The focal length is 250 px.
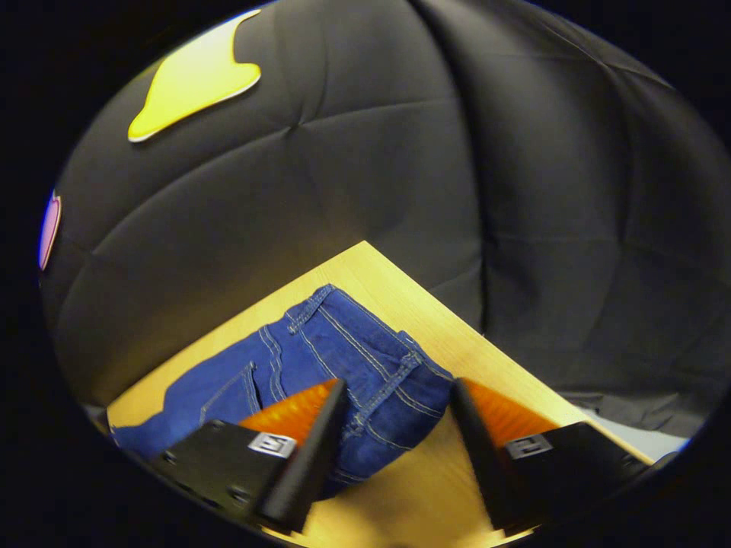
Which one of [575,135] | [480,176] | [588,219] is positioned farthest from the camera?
[480,176]

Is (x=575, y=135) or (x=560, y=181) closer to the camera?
(x=575, y=135)

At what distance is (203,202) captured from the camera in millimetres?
226

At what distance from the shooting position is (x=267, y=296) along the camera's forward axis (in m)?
0.361

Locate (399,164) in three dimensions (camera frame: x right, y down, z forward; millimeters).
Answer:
(45, -182, 321)

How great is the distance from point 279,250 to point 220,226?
3.85 inches

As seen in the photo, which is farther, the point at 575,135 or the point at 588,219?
the point at 588,219

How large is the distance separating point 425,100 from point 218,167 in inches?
10.77

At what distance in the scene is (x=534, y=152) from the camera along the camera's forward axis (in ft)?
0.860

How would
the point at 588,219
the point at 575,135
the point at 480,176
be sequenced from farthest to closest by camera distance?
the point at 480,176
the point at 588,219
the point at 575,135

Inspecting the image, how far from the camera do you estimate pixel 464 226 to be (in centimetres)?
43.9

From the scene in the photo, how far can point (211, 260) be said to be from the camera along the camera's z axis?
0.285 m

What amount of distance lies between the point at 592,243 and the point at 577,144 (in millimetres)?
193

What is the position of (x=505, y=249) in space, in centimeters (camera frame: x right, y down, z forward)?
(27.1, -5.7, 41.4)

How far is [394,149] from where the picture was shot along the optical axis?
0.298 metres

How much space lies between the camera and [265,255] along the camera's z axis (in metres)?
0.328

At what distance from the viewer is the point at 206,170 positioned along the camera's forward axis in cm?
19.9

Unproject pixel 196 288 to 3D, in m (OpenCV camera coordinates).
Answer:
(-0.249, 0.021, 0.293)

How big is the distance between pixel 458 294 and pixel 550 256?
0.752 ft

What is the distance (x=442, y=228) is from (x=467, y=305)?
23.2cm

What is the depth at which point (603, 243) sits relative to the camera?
0.258 meters

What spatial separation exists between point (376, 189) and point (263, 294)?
249 mm
